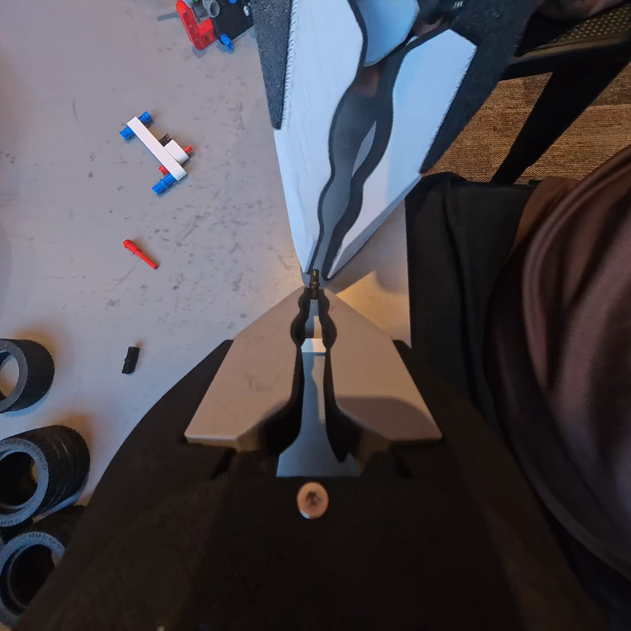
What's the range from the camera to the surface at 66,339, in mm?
165 mm, roughly.
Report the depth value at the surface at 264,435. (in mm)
Approximately 67 mm.
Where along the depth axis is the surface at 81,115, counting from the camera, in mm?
Approximately 188 mm.
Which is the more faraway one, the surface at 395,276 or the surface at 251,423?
The more distant is the surface at 395,276.
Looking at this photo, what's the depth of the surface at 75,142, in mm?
The surface at 75,142 sits about 185 mm away.
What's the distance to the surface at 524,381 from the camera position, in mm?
Depth: 194 mm.
